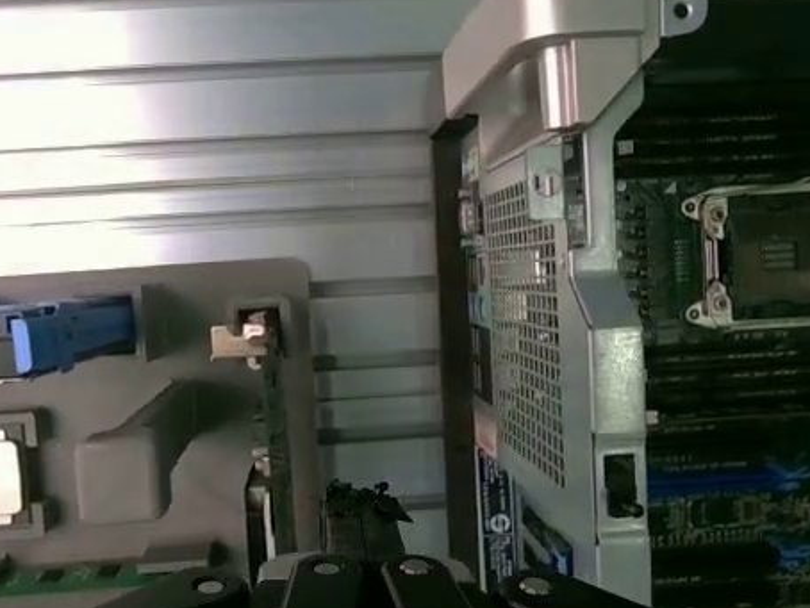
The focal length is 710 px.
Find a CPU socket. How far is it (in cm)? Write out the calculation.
Position in the image: (780, 245)
Edge pixels: (772, 186), (777, 326)
Size in pixels = sqrt((777 - 772)^2 + (326 - 186)^2) = 140 px
Real size: about 7.4 cm
Distance from the camera = focal length * real size / size in pixels = 710 * 7.4 / 140 = 37.5 cm
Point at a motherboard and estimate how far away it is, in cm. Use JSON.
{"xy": [757, 209], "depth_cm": 36.4}
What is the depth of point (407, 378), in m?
0.383
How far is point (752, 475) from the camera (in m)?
0.368
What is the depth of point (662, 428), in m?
0.367
